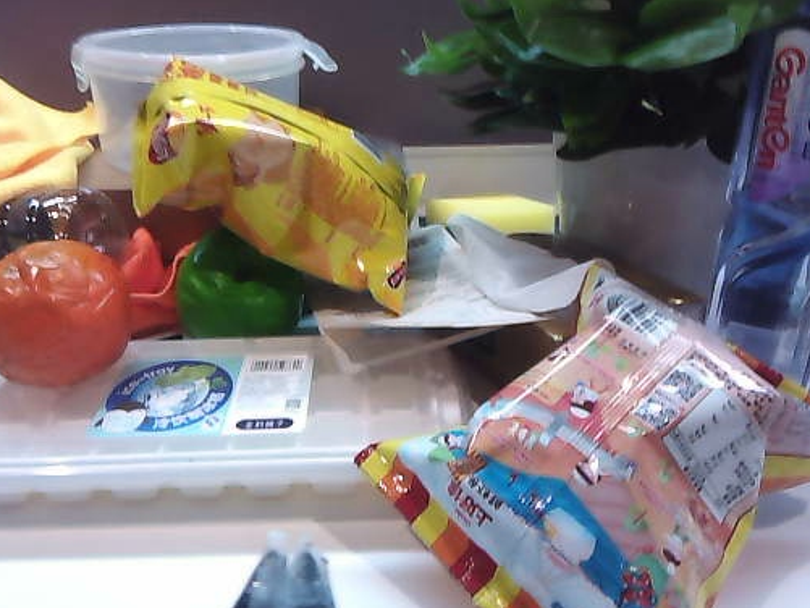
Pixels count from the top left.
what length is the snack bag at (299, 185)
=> ~15.5 cm
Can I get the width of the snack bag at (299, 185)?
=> ~8.1 cm
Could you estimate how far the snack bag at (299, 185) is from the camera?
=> ~39.5 cm
